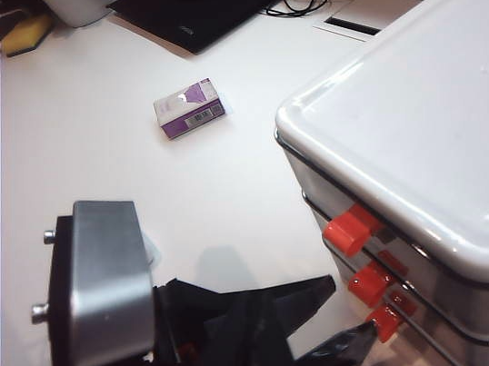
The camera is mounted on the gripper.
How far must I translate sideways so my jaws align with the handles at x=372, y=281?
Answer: Right: 4.7 cm.
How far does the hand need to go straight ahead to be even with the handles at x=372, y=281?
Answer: 8.7 cm.
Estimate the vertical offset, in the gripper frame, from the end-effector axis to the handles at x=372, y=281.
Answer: Down: 9.0 cm.
